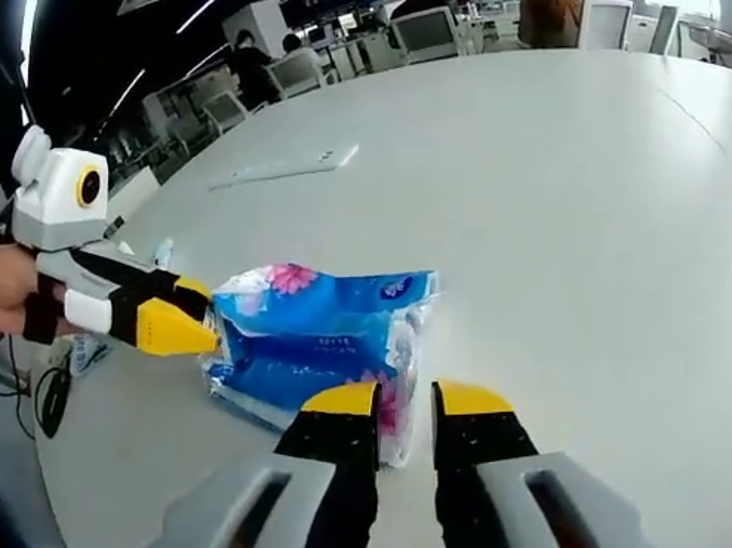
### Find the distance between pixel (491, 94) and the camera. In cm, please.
roughly 38.7 cm

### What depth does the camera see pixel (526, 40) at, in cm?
roughly 113.4 cm

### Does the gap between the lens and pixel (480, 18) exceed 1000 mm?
yep

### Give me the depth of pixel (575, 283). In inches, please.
roughly 5.7 in

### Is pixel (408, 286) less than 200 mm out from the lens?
yep

